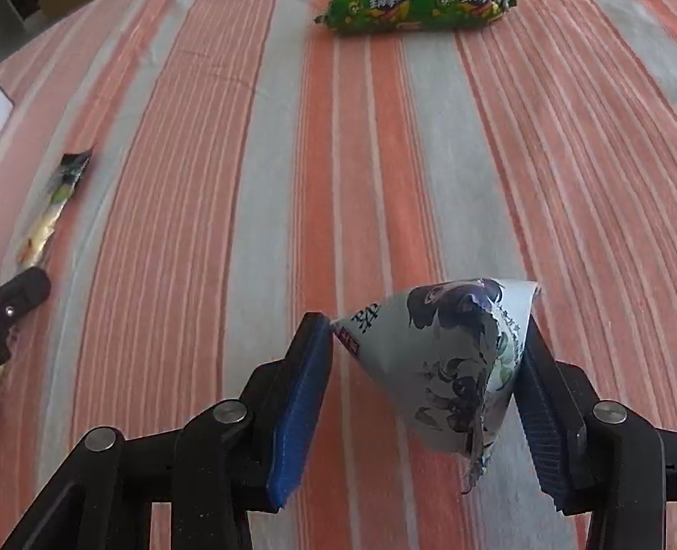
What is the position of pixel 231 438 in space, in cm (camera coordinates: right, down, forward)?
(-1.9, 2.9, 7.5)

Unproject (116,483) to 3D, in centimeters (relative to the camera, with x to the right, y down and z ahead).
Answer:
(-3.8, 3.6, 6.4)

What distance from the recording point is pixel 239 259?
0.597 feet

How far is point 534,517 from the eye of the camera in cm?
10.8

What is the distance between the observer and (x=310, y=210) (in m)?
0.18

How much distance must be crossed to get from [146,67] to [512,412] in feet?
1.05

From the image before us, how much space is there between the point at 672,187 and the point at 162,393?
0.21 metres

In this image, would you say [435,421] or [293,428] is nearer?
[293,428]

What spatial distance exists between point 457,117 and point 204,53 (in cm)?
19.0

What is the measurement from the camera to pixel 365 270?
0.16 meters

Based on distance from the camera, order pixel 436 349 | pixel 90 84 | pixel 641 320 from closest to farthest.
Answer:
pixel 436 349 < pixel 641 320 < pixel 90 84

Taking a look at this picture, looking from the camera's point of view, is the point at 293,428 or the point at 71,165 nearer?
the point at 293,428

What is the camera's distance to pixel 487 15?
0.612 feet

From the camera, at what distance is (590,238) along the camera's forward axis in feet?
0.45

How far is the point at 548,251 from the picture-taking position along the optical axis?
0.461 feet

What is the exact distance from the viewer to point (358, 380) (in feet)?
0.47

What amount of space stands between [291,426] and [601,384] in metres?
0.09

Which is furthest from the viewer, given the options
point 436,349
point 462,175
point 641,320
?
point 462,175

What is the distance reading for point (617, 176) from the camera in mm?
142

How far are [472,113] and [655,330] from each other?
0.12 m

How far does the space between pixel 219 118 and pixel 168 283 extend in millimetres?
96

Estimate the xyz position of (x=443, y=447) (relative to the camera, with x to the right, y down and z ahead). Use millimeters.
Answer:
(25, 45, 109)

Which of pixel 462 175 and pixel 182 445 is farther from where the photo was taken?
pixel 462 175
